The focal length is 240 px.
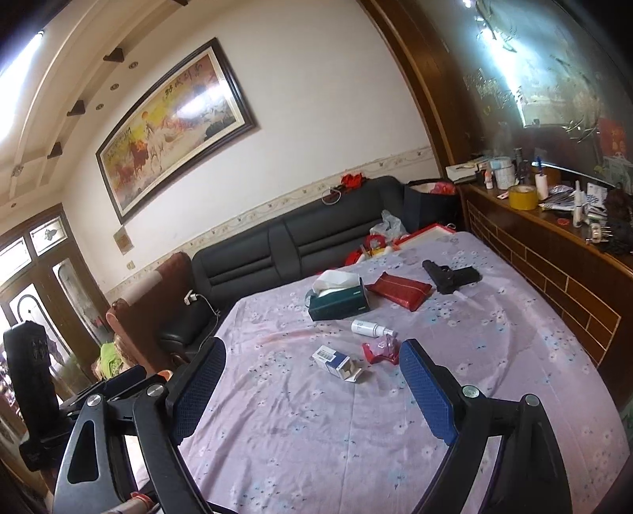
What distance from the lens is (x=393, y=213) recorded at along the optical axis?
4.650 ft

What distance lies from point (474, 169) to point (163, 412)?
3.865 feet

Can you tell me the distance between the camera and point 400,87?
127.7 centimetres

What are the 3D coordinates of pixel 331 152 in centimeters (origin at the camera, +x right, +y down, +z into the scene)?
(14.0, -88.8, 161.2)

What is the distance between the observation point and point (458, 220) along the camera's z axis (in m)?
1.187

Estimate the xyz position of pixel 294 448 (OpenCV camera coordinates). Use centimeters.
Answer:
(-2.9, 28.8, 32.6)

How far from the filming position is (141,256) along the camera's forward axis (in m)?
2.330

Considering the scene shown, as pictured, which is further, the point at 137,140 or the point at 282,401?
the point at 137,140

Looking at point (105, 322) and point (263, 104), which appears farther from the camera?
point (105, 322)

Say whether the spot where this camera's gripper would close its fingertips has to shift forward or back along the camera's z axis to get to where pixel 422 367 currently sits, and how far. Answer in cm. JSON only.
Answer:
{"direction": "back", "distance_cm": 3.6}

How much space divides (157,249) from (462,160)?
279.6 cm

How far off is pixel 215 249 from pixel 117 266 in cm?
187.4

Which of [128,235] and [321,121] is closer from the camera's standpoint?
[321,121]

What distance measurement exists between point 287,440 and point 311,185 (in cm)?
169.1

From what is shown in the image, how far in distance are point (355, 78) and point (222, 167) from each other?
4.140 feet

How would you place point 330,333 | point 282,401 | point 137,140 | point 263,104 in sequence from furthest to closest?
1. point 137,140
2. point 263,104
3. point 330,333
4. point 282,401

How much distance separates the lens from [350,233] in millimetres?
1570

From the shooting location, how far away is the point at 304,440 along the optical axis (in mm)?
336

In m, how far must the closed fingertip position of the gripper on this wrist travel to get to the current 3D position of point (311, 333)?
0.472

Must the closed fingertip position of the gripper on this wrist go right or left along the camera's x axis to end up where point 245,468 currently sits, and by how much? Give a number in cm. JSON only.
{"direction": "left", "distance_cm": 11.5}

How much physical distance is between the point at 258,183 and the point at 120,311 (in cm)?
145.7

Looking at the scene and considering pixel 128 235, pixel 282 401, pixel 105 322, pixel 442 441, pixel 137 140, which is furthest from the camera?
pixel 105 322

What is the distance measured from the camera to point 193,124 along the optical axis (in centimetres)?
158.8

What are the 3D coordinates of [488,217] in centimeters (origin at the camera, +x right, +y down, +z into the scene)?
(72.0, -23.1, 78.0)

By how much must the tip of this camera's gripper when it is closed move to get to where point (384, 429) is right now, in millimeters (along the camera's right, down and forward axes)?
(109, 200, 175)

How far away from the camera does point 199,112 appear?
5.025ft

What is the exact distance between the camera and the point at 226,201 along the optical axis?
190.4 cm
